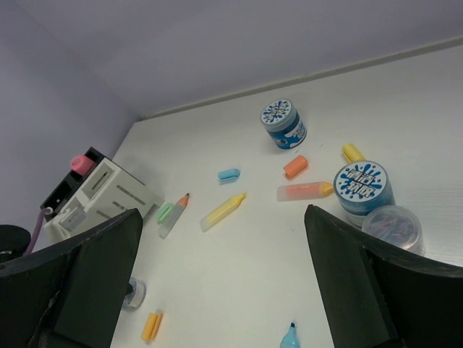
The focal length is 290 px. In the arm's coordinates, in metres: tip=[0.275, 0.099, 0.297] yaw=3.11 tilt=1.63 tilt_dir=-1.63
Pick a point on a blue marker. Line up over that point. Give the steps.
Blue marker: pixel (291, 335)
Spot straight below the gripper: (353, 337)
Error right in the image ≈ -0.070 m
Error up in the image ≈ 0.011 m
Image right, in the arm's axes = (cos(yaw), sin(yaw)) = (cos(3.11), sin(3.11)) = (-1.000, 0.032)
Image up, in the arm's axes = (-sin(yaw), cos(yaw)) = (-0.032, -1.000)
Move = error right × image right + error up × image up = -0.070 × (-1.000, 0.032) + 0.011 × (-0.032, -1.000) = (0.070, -0.013) m
Goal = tip + move = (0.275, 0.099) + (0.070, -0.013) = (0.345, 0.086) m
Distance to move = √(0.070² + (-0.013)²) = 0.071 m
Lined up before moving (within 0.02 m)? 0.071 ≥ 0.02, so no
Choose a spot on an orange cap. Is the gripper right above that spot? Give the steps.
Orange cap: pixel (299, 163)
Spot straight below the gripper: (353, 337)
Error right in the image ≈ -0.008 m
Error up in the image ≈ 0.259 m
Image right, in the arm's axes = (cos(yaw), sin(yaw)) = (cos(3.11), sin(3.11)) = (-1.000, 0.032)
Image up, in the arm's axes = (-sin(yaw), cos(yaw)) = (-0.032, -1.000)
Move = error right × image right + error up × image up = -0.008 × (-1.000, 0.032) + 0.259 × (-0.032, -1.000) = (0.000, -0.259) m
Goal = tip + move = (0.275, 0.099) + (0.000, -0.259) = (0.275, -0.160) m
Distance to move = √(0.000² + (-0.259)²) = 0.259 m
Lined up (within 0.02 m)? 0.259 ≥ 0.02, so no
